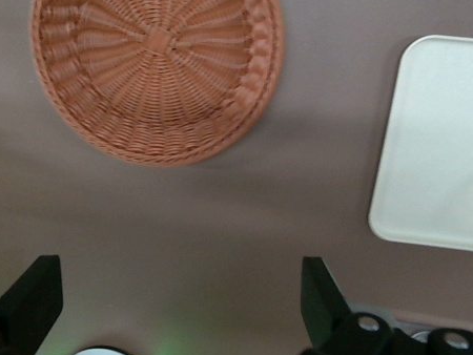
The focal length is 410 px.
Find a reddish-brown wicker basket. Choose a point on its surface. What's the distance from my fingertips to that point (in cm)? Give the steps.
Where the fingertips would meet: at (184, 261), depth ≈ 16.3 cm
Reddish-brown wicker basket: at (157, 25), depth ≈ 49.1 cm
Forward = object depth − fingertip depth = 49.1 − 16.3 = 32.8 cm
Right of the fingertips ≈ -5.8 cm
Down from the fingertips ≈ -18.0 cm
Straight-line distance = √(forward² + right² + down²) = √(32.8² + (-5.8)² + (-18.0)²) = 37.9 cm
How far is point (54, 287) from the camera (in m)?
0.143
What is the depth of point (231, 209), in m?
0.559
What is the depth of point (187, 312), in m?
0.612
